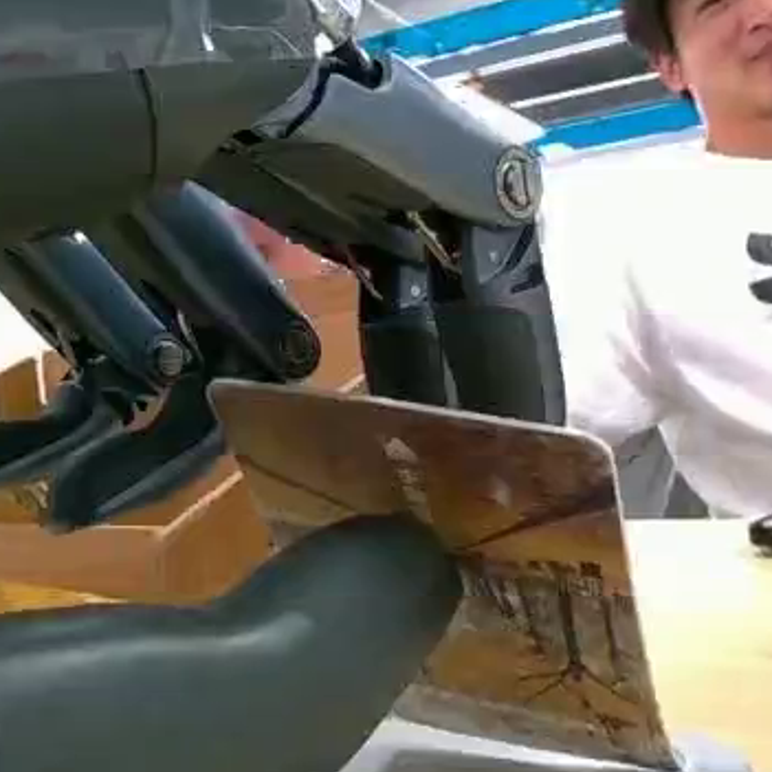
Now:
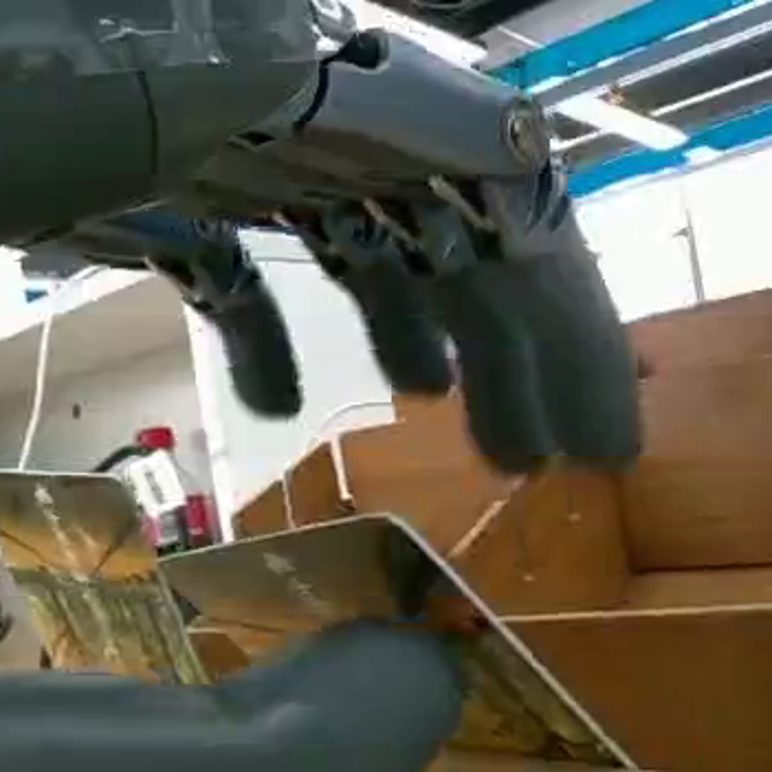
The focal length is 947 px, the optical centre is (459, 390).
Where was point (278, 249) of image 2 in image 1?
hidden
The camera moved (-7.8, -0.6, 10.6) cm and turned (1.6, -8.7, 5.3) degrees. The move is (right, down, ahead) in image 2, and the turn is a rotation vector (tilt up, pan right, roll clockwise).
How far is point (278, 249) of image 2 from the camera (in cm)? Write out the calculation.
Match in image 1: hidden, so can't triangulate
Depth by eye ≈ 56.4 cm
